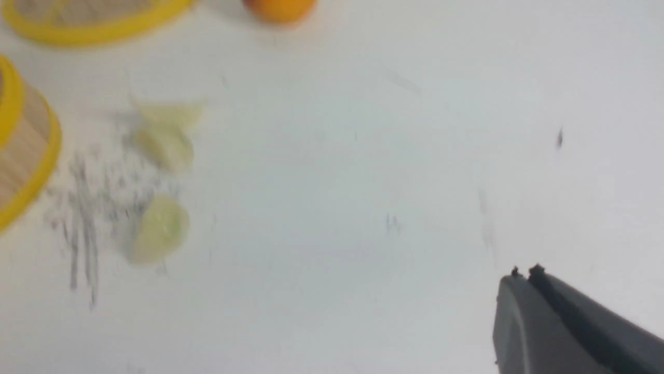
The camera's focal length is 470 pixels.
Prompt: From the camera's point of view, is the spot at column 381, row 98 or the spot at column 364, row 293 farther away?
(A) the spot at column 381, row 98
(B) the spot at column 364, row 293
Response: (A) the spot at column 381, row 98

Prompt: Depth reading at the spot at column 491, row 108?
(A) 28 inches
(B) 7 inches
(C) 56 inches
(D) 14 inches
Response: (D) 14 inches

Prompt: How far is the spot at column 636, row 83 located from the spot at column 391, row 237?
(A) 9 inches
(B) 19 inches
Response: (A) 9 inches

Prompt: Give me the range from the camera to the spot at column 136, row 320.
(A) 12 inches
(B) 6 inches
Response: (A) 12 inches

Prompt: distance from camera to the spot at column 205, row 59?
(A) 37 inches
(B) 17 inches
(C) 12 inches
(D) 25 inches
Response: (B) 17 inches

